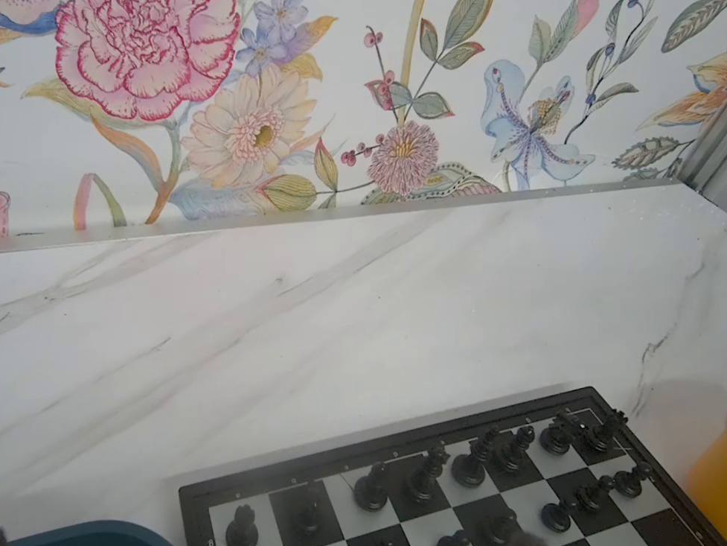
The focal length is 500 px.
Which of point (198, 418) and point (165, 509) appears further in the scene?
point (198, 418)

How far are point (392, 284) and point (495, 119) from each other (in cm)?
26.7

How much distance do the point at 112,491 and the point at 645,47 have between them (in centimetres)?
71.5

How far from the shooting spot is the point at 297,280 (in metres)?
0.466

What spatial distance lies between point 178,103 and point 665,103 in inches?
24.75

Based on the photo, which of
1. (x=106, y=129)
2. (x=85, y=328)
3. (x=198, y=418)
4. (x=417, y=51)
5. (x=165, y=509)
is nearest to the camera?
(x=165, y=509)

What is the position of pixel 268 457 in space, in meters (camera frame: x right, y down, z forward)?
(-0.066, 0.117, 0.332)

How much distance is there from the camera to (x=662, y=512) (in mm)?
361

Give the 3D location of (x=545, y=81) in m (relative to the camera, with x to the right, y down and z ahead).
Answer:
(0.201, -0.207, 0.641)

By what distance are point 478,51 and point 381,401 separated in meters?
0.377

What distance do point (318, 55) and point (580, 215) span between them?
366 millimetres

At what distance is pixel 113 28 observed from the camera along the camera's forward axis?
38.8cm

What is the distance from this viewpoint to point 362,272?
0.497 meters

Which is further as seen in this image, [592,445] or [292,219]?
[292,219]

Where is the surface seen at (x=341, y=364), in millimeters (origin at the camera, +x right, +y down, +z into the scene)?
(-21, 69, 406)

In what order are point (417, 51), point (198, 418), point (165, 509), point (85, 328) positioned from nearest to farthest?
1. point (165, 509)
2. point (198, 418)
3. point (85, 328)
4. point (417, 51)

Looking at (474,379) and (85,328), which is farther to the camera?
(474,379)

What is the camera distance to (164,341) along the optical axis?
1.236ft

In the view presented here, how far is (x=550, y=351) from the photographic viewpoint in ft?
1.563

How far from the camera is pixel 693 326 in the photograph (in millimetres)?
550

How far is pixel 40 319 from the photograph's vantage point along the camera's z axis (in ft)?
1.184

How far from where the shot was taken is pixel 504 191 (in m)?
0.724

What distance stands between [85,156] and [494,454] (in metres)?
0.416
